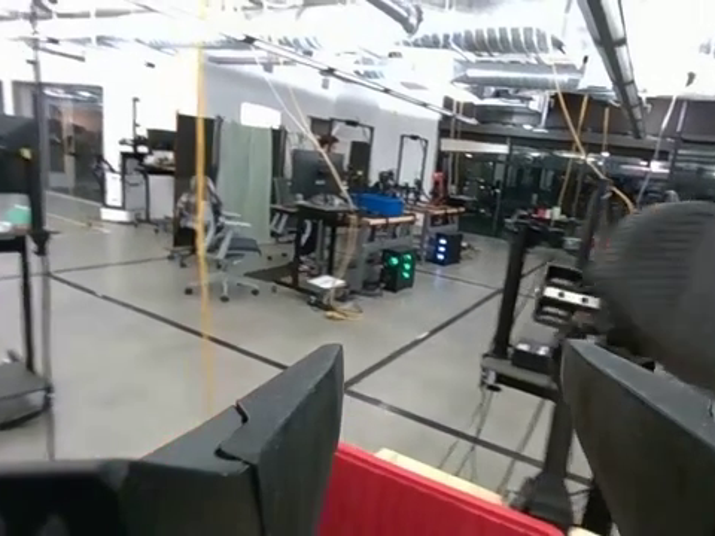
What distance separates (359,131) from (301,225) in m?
1.729

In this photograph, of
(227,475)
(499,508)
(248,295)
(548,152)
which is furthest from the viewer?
(548,152)

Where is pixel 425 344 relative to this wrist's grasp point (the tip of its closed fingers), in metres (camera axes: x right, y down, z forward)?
(0.518, 0.586, 3.658)

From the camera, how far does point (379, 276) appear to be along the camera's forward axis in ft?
16.395

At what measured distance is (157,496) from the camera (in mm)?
41

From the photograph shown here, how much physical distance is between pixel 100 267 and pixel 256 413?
5.394 m

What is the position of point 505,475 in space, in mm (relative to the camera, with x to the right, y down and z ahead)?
(736, 1032, 2309)

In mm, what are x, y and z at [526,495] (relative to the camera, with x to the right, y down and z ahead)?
(297, 400, 814)

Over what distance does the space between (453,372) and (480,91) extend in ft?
11.934

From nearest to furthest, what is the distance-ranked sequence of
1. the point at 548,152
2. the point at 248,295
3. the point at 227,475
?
1. the point at 227,475
2. the point at 248,295
3. the point at 548,152

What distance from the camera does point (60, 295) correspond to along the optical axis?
407.6 centimetres

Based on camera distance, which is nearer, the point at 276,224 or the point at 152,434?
the point at 152,434

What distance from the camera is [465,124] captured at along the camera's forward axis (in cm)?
560.6

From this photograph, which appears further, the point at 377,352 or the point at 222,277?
the point at 222,277

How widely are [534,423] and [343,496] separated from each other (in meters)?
2.369

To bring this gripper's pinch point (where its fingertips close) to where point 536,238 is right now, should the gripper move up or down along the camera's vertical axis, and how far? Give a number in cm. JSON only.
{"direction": "up", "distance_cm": 10.1}

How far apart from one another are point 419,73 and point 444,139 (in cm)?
79.6

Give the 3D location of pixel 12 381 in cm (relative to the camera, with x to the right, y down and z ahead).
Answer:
(-170.0, 56.7, 255.1)

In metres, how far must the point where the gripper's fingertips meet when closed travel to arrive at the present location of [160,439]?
2.628

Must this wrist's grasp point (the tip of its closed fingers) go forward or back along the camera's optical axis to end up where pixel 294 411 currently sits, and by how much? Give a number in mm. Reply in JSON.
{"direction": "back", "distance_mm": 35}

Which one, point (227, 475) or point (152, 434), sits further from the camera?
point (152, 434)

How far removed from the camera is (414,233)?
19.542 feet

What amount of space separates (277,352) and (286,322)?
549 millimetres

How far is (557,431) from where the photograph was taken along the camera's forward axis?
787 millimetres

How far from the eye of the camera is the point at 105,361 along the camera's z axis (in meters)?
3.120

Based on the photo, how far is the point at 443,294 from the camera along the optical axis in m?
5.056

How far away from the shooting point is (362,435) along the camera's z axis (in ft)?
8.392
